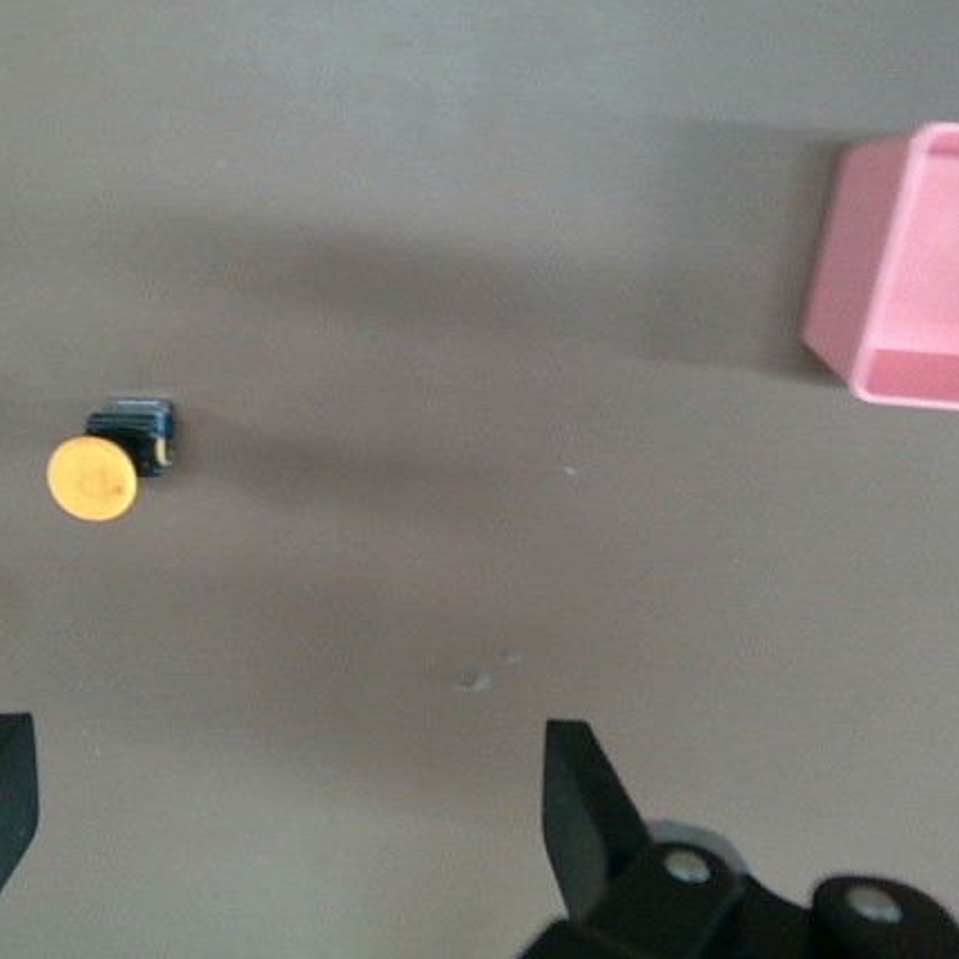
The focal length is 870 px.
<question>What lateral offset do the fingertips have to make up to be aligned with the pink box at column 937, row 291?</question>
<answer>0.288 m right</answer>
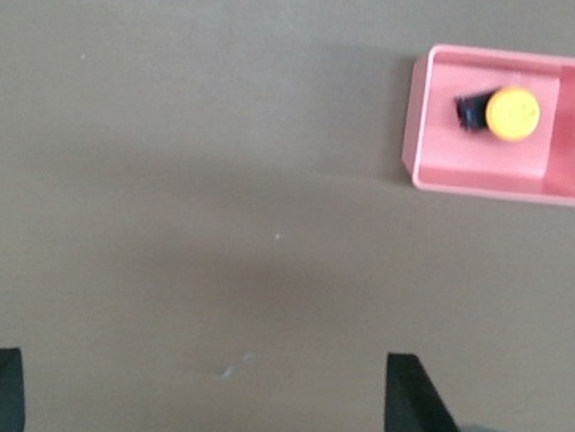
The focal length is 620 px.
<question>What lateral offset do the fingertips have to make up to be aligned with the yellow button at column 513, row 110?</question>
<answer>0.207 m right</answer>
